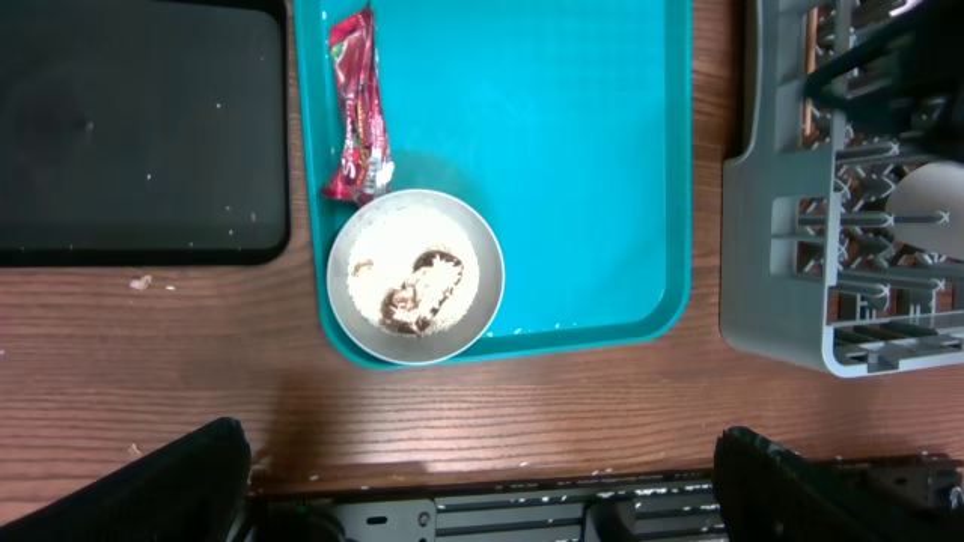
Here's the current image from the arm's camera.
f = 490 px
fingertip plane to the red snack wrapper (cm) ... 25.0
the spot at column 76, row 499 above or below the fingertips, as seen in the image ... below
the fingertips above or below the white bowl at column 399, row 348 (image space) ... below
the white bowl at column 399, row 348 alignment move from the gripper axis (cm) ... left: 5.9, down: 12.8
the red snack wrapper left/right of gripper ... left
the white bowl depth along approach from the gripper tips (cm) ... 21.7
